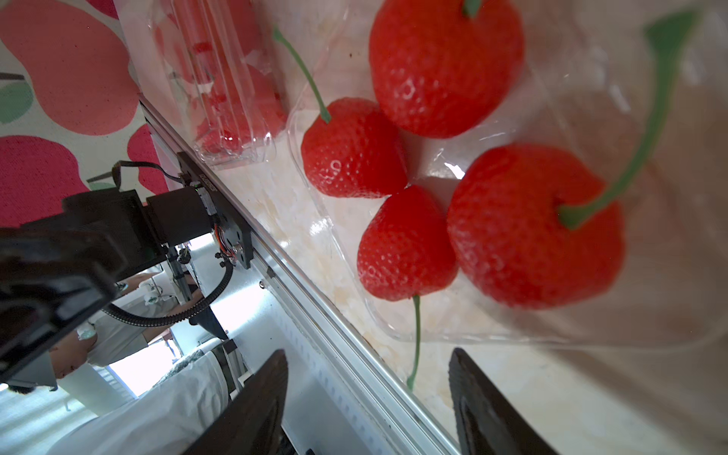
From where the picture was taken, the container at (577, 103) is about 6.5 cm away.
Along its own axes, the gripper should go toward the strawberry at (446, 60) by 1.8 cm right and 9.3 cm up.
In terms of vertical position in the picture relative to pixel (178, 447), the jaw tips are further up.
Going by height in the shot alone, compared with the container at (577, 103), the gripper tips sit lower.
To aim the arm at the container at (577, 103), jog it 5.4 cm right and 8.4 cm up.
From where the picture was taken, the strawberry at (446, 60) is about 5.9 cm away.
